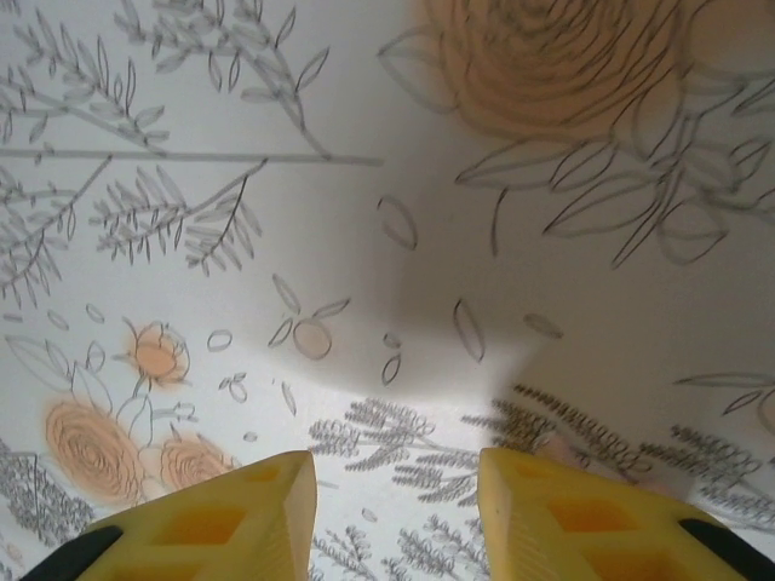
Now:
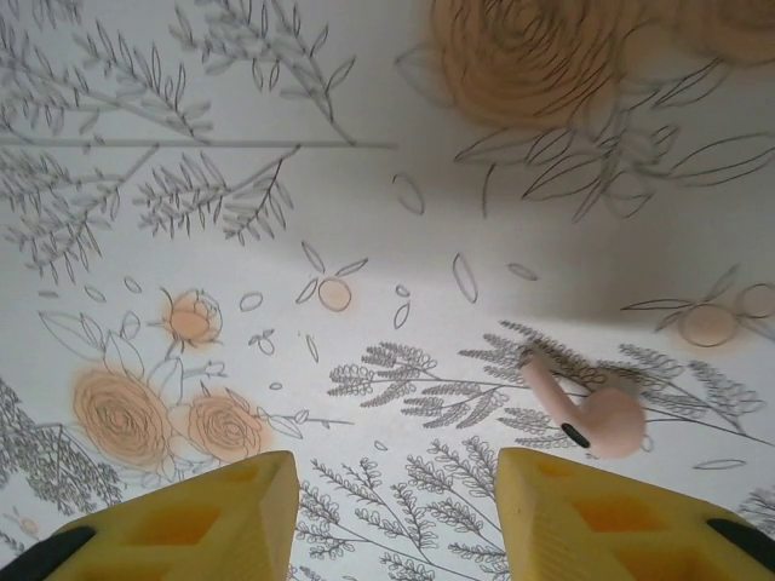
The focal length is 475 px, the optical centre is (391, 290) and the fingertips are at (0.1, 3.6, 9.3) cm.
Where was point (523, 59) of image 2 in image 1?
[548, 47]
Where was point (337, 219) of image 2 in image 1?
[312, 250]
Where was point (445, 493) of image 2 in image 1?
[444, 576]
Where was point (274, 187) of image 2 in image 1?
[239, 209]
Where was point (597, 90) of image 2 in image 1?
[652, 88]
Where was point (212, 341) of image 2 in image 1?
[180, 381]
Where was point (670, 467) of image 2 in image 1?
out of view
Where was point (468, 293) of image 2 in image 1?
[472, 348]
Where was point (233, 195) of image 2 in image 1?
[194, 217]
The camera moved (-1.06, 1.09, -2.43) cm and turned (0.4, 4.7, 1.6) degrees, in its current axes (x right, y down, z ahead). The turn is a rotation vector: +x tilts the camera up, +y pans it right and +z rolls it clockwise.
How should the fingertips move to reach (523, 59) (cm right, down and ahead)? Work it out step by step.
In image 1: (548, 47)
Lens distortion: small
Without the rotation = (548, 47) rotated by (-0.4, -4.7, -1.6) degrees = (499, 53)
Parallax in x = 499 - 523 = -24 px
Pixels from centre = 499 - 391 = 108 px
Depth = (focal length * move right - pixels from centre * move ahead) / parallax = (475 * (-1.06) - 108 * (-2.43)) / (-24) = (-503.5 - (-262.44)) / (-24) = -241.06 / (-24) = 10.0 cm
Right of the camera = (x - centre x) * depth / focal length = (523 - 391) * 10.0 / 475 = 2.8 cm
Down from the camera = (y - centre y) * depth / focal length = (59 - 290) * 10.0 / 475 = -4.9 cm
Offset = (right, down, depth) - fingertips = (2.8, -4.9, 10.0) - (0.1, 3.6, 9.3) = (2.7, -8.5, 0.7) cm
Between the fingers? no
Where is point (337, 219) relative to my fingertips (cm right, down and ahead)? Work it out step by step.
In image 1: (312, 250)
Lens distortion: small
Without the rotation = (312, 250) rotated by (-0.4, -4.7, -1.6) degrees = (270, 255)
Parallax in x = 270 - 337 = -67 px
Pixels from centre = 270 - 391 = -121 px
Depth = (focal length * move right - pixels from centre * move ahead) / parallax = (475 * (-1.06) - (-121) * (-2.43)) / (-67) = (-503.5 - 294.03) / (-67) = -797.53 / (-67) = 11.9 cm
Right of the camera = (x - centre x) * depth / focal length = (337 - 391) * 11.9 / 475 = -1.4 cm
Down from the camera = (y - centre y) * depth / focal length = (219 - 290) * 11.9 / 475 = -1.8 cm
Offset = (right, down, depth) - fingertips = (-1.4, -1.8, 11.9) - (0.1, 3.6, 9.3) = (-1.5, -5.4, 2.6) cm
Between the fingers? no
